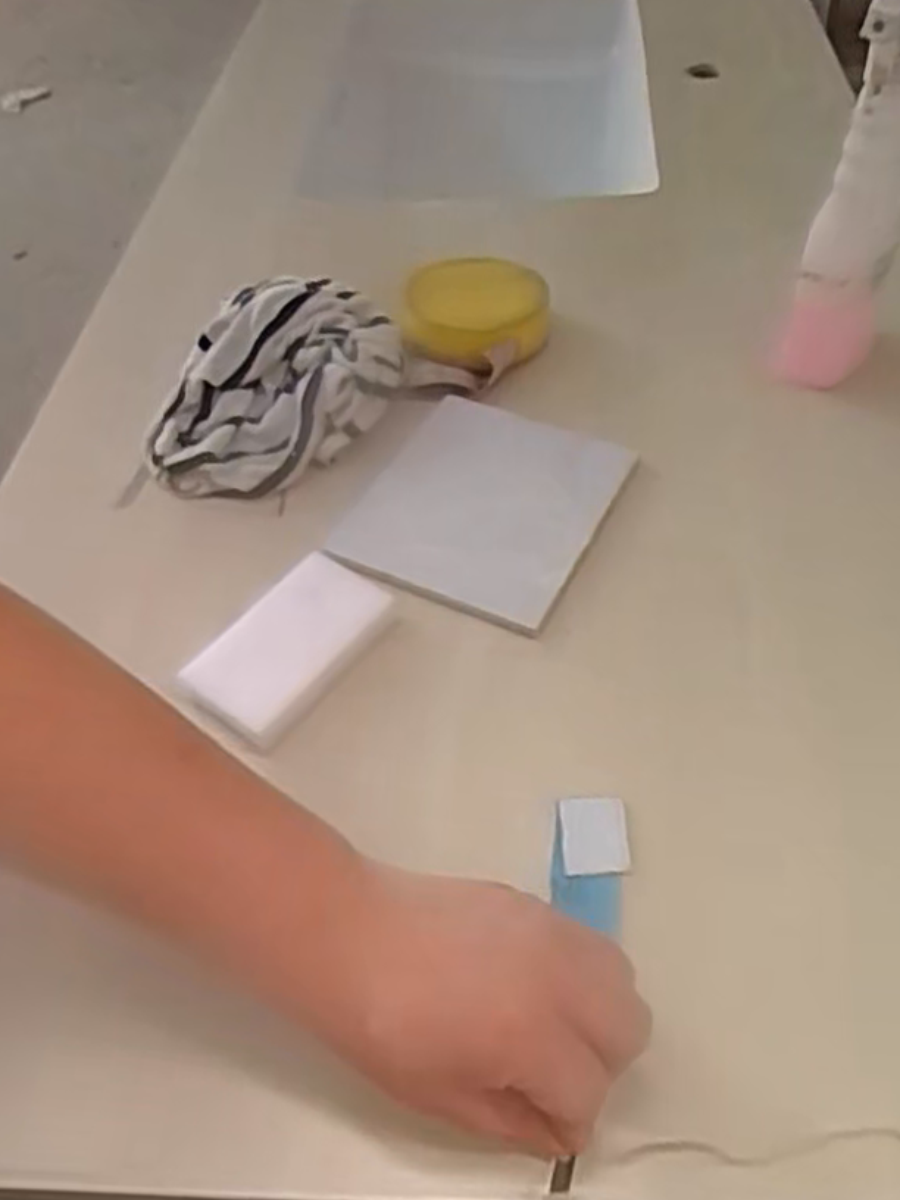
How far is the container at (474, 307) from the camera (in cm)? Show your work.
Edge pixels: (399, 313), (550, 313)
True size ≈ 10.7 cm
Apparent size = 550 − 399 = 151 px
Focal length ≈ 1010 px
Depth = focal length × true size ÷ apparent size = 1010 × 10.7 ÷ 151 = 71.6 cm
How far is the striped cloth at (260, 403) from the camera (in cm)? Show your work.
Edge pixels: (355, 291), (186, 498)
True size ≈ 17.5 cm
Apparent size = √((355 − 186)² + (498 − 291)²) = 267 px
Depth = focal length × true size ÷ apparent size = 1010 × 17.5 ÷ 267 = 66.2 cm
